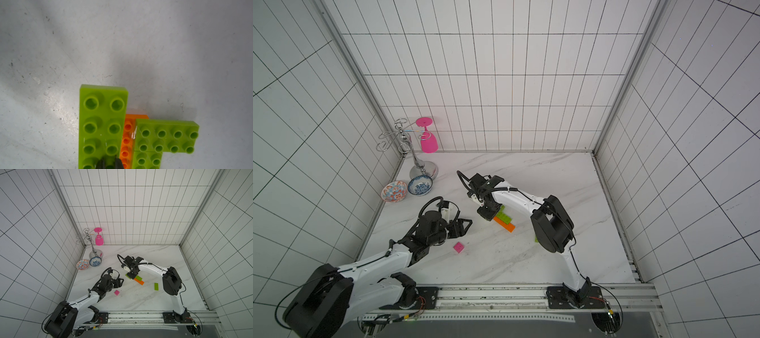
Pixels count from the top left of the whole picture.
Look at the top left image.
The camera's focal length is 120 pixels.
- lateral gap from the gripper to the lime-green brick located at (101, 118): left: 0.6 cm
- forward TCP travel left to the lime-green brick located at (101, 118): 0.9 cm
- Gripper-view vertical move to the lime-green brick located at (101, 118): up
